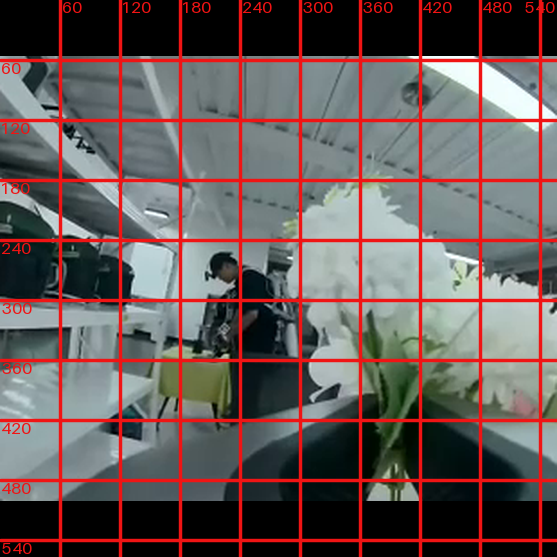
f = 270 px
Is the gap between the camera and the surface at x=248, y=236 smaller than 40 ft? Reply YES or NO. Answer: YES.
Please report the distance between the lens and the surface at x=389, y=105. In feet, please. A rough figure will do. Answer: Around 6 ft.
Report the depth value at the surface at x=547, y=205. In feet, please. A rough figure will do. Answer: Around 7 ft.
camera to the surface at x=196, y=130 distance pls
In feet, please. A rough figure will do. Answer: Around 9 ft.
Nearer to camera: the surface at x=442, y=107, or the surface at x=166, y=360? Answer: The surface at x=442, y=107.
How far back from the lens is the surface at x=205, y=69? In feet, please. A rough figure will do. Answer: Around 7 ft.
